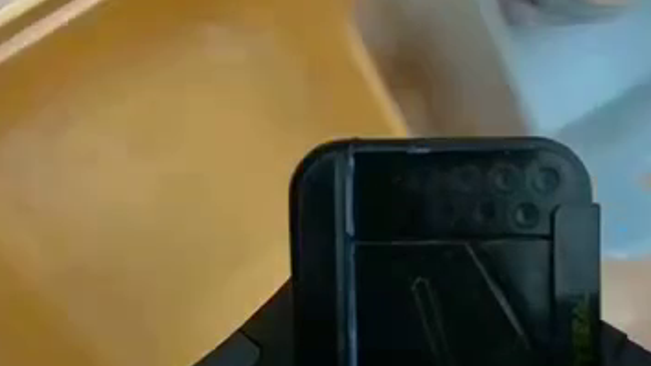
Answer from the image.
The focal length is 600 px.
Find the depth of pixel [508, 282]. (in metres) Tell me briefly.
About 0.07 metres.
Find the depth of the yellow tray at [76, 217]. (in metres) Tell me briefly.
About 0.21 metres.
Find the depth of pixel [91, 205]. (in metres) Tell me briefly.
About 0.21 metres.
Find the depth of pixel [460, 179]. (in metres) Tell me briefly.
About 0.07 metres.
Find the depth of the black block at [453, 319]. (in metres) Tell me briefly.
About 0.07 metres.
